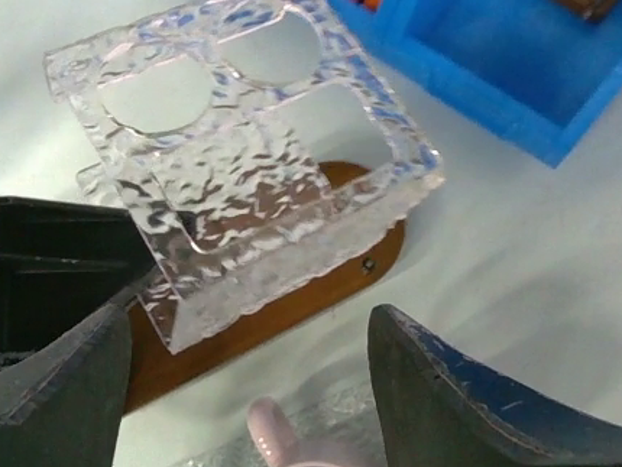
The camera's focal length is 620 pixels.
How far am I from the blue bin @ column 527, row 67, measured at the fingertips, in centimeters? 43.1 centimeters
